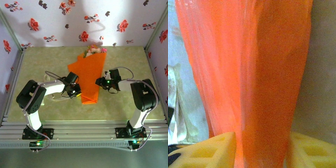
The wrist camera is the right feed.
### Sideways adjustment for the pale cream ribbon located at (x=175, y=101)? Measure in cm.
left: 23.6 centimeters

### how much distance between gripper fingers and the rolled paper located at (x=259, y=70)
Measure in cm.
4.8 centimeters

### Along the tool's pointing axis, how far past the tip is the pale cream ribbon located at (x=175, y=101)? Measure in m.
0.260 meters

